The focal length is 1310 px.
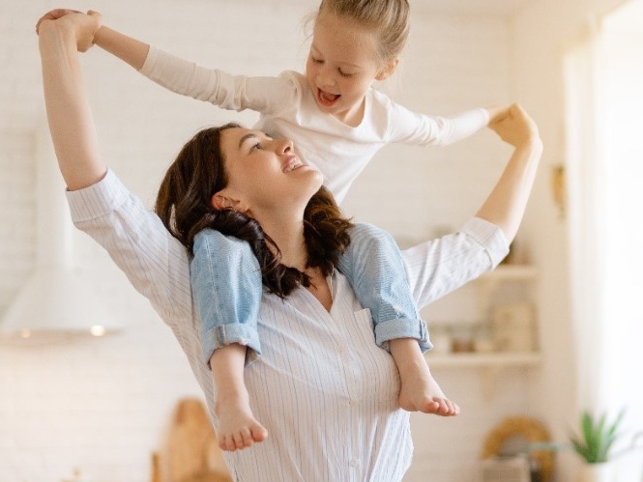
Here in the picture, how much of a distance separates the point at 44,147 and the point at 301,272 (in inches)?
173

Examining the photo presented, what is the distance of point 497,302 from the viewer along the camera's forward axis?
22.0 ft

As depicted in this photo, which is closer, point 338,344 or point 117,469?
point 338,344

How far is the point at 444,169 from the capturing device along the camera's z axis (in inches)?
264

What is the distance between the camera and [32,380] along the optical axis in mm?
6079

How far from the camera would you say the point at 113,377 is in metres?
6.16

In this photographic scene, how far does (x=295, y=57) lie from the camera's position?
639 cm

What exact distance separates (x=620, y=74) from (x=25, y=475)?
3263 millimetres

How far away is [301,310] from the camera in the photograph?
181 cm

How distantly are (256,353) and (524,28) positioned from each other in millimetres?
5316

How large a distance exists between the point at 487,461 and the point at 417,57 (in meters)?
2.08

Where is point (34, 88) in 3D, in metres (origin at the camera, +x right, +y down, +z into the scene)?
(-1.36, -0.72, 6.28)

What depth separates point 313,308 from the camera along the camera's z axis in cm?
182

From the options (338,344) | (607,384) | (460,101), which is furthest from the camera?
(460,101)

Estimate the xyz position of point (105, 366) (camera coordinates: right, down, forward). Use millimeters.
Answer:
(-1002, 585, 6163)

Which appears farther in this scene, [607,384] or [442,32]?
[442,32]

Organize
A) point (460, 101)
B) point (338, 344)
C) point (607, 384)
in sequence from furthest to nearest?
point (460, 101), point (607, 384), point (338, 344)

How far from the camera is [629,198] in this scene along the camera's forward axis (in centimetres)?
591

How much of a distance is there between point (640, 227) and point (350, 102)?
3.85 m

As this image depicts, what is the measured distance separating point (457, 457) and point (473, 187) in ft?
4.50

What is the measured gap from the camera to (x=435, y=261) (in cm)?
200

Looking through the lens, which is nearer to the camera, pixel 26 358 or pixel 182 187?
pixel 182 187

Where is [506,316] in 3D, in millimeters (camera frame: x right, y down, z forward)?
(923, 377, 6536)
